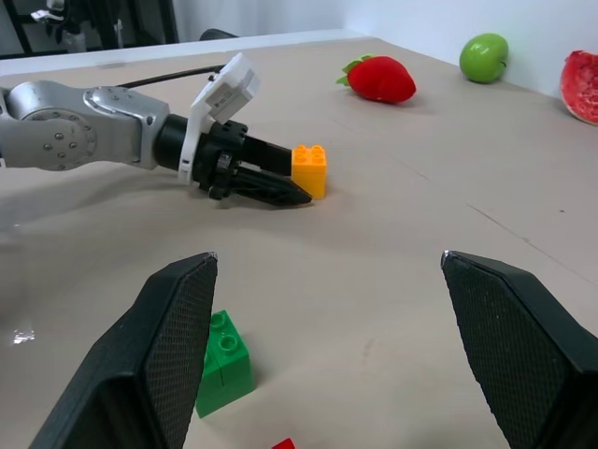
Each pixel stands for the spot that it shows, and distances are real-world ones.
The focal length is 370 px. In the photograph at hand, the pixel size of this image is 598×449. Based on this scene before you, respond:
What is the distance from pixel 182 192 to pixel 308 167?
0.384ft

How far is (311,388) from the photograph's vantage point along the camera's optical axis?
19.1 cm

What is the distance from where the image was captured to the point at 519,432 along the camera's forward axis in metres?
0.068

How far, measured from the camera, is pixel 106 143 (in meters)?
0.287

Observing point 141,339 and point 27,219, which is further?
point 27,219

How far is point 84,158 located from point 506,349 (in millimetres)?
302

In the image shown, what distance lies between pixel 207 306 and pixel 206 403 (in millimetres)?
108

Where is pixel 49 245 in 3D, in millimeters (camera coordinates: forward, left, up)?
(275, 184, -17)

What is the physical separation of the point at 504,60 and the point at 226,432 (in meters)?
0.715

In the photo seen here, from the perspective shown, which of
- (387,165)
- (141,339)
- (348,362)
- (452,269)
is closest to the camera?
(141,339)

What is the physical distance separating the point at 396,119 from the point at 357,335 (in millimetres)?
351

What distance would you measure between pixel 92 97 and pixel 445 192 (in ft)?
1.027

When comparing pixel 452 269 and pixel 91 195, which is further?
pixel 91 195

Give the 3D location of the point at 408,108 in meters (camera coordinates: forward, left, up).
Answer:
(0.519, -0.159, 0.162)

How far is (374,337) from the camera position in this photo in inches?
8.52

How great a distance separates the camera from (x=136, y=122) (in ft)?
0.949

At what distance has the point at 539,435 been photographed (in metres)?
0.064

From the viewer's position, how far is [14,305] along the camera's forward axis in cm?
23.2

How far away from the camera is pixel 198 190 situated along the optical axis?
0.342 metres

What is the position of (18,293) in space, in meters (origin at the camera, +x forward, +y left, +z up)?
(0.240, 0.182, -0.046)

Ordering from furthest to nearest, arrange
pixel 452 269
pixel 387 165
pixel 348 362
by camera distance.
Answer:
pixel 387 165 > pixel 348 362 > pixel 452 269

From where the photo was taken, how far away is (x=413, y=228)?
11.98 inches

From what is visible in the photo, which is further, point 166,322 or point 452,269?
point 452,269
